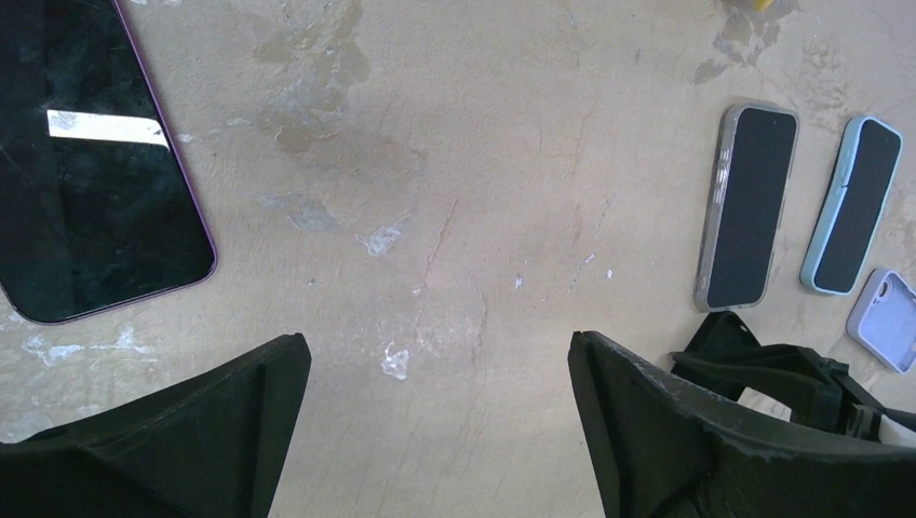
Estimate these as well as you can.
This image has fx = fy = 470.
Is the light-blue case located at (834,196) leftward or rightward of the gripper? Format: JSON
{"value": "right"}

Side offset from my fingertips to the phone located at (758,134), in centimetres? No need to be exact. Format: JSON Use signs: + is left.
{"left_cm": -22}

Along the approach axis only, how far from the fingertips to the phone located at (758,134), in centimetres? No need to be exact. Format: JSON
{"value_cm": 21}

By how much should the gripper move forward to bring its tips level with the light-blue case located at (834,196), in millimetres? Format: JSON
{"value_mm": 223}

